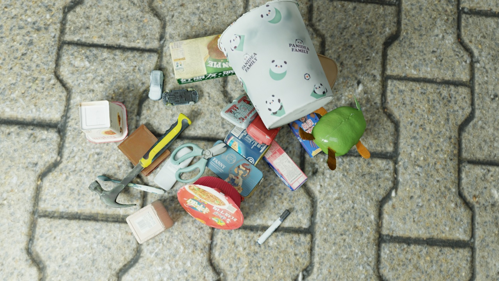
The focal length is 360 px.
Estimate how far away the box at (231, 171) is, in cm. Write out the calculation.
Opposite edges: (211, 157), (254, 192)
Real span across the view: about 15.7 cm
Span in pixels = sqrt((254 - 211)^2 + (192 - 157)^2) = 55 px
Distance from the camera = focal length * real span / span in pixels = 360 * 15.7 / 55 = 102.8 cm
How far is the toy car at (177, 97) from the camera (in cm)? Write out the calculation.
Opposite edges: (161, 98), (198, 95)
Real span across the view: about 11.0 cm
Span in pixels = sqrt((198 - 161)^2 + (98 - 95)^2) = 37 px
Distance from the camera = focal length * real span / span in pixels = 360 * 11.0 / 37 = 107.0 cm
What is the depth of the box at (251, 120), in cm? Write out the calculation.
Opposite edges: (229, 103), (275, 136)
Real span across the view: about 15.7 cm
Span in pixels = sqrt((275 - 229)^2 + (136 - 103)^2) = 57 px
Distance from the camera = focal length * real span / span in pixels = 360 * 15.7 / 57 = 99.2 cm
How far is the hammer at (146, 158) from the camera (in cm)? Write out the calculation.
Opposite edges: (98, 194), (191, 121)
Real span across the view: about 32.9 cm
Span in pixels = sqrt((191 - 98)^2 + (194 - 121)^2) = 118 px
Distance from the camera = focal length * real span / span in pixels = 360 * 32.9 / 118 = 100.4 cm
